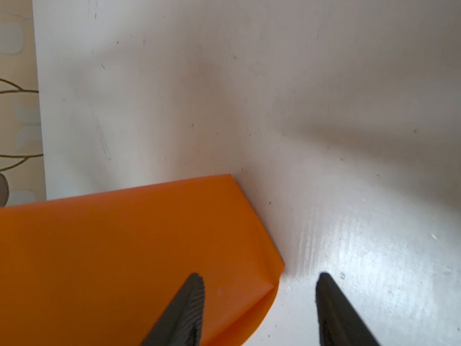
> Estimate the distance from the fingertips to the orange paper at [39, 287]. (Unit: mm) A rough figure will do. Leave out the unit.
77
